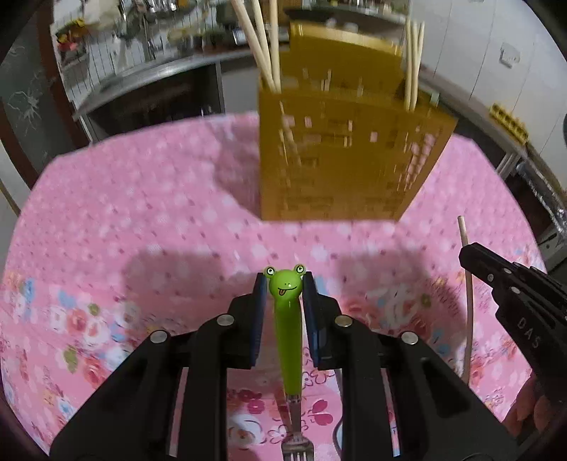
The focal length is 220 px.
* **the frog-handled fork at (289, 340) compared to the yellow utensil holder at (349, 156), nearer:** the frog-handled fork
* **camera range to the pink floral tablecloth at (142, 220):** 7.9 in
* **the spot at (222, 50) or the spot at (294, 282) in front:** the spot at (294, 282)
